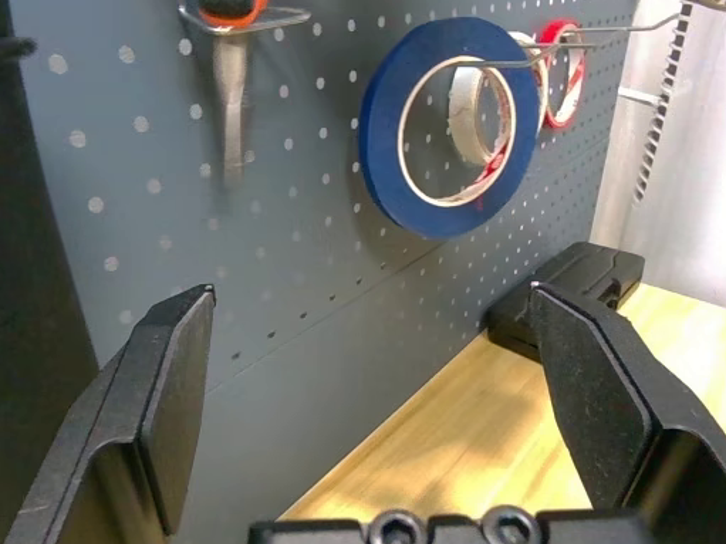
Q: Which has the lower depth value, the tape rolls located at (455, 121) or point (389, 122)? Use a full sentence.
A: Weighing the tape rolls located at (455, 121) against point (389, 122) for camera distance, the nearer is point (389, 122).
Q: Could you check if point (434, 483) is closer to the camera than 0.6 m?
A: yes
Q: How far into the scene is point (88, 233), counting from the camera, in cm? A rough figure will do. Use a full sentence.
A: The depth of point (88, 233) is 21 cm.
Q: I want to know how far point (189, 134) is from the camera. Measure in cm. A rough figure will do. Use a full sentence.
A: In camera coordinates, point (189, 134) has a depth of 23 cm.
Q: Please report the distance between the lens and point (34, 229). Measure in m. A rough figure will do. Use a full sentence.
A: The depth of point (34, 229) is 0.10 m.
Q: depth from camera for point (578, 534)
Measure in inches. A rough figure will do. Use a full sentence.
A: The camera is separated from point (578, 534) by 2 in.
